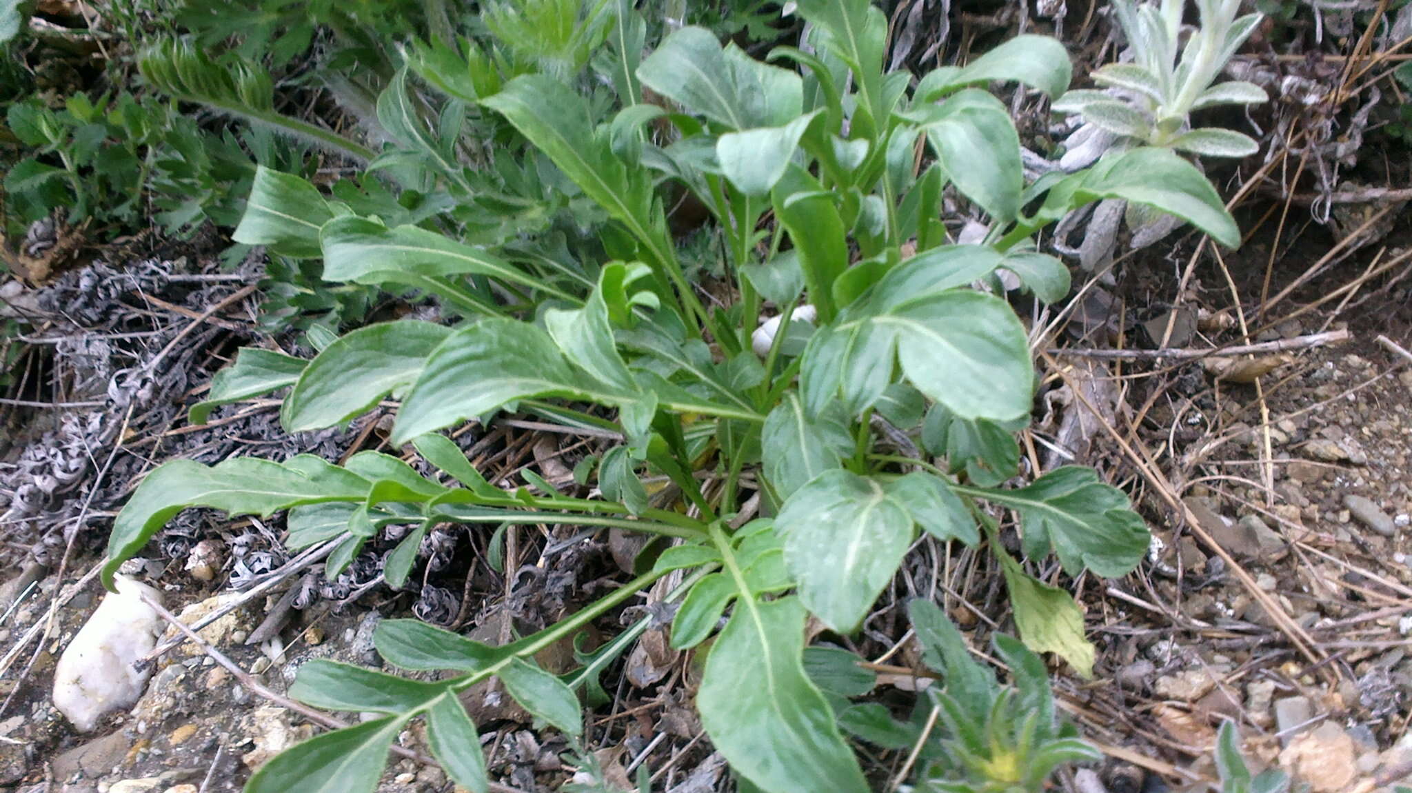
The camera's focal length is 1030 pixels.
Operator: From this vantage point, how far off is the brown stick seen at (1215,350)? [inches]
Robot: About 15.3 in.
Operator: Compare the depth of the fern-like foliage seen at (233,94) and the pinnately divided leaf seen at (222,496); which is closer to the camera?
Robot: the pinnately divided leaf
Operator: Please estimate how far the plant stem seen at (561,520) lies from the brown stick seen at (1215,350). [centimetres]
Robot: That's roughly 25.3 cm.
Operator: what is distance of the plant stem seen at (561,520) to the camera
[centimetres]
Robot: 37.5 cm, roughly.
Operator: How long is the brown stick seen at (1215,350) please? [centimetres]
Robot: Roughly 10.8 cm at its longest.
